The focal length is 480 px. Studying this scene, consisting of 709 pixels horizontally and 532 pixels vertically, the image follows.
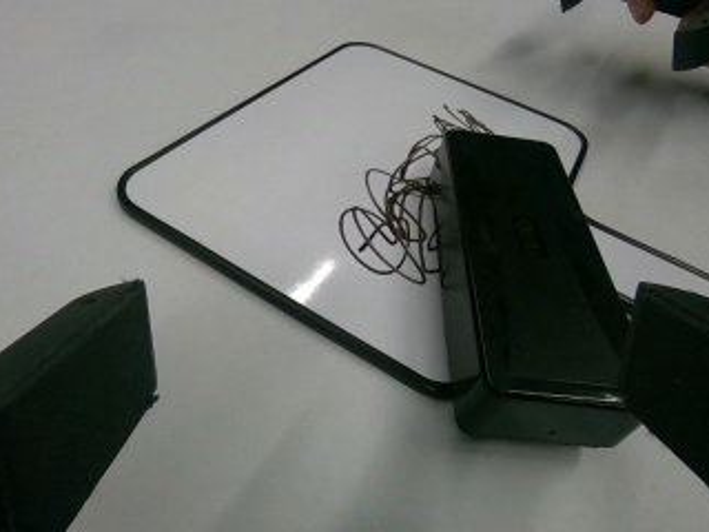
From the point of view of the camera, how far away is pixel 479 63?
334 millimetres

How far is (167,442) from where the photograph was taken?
0.134m

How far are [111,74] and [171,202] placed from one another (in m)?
0.114

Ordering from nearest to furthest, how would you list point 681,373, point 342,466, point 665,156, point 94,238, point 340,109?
1. point 681,373
2. point 342,466
3. point 94,238
4. point 340,109
5. point 665,156

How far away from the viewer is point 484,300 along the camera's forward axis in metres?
0.142

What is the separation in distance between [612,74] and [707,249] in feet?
0.597

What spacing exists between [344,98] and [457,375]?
0.582 ft

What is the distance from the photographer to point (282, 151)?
22.5 cm

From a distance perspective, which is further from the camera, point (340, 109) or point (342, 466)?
point (340, 109)

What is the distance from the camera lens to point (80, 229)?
0.180 meters

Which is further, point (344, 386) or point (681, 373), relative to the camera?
point (344, 386)

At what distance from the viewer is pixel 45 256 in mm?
169

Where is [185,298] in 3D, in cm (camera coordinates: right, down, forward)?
(-5.9, 1.1, 16.6)

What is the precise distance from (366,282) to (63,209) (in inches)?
4.79

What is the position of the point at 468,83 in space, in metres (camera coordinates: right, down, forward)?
(0.071, -0.114, 0.301)

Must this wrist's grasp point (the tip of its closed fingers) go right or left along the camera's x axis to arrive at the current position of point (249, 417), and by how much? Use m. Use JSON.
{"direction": "left", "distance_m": 0.038}

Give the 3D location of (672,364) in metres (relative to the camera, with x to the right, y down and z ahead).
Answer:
(0.051, 0.016, 0.078)

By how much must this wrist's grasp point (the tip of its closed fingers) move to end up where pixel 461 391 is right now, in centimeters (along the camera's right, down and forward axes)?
(2.4, 2.9, 2.7)

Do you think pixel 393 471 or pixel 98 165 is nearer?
pixel 393 471

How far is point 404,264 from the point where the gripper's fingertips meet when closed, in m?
0.076

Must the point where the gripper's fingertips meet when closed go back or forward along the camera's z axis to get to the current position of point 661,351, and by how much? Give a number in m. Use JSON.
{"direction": "back", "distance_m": 0.034}

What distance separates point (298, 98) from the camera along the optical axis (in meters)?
0.259

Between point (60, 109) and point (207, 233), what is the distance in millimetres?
114

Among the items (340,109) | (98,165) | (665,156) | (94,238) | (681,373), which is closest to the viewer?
(681,373)

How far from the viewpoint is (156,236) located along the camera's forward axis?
18.2cm

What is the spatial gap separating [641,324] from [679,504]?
10.0cm

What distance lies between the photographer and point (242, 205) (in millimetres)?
198
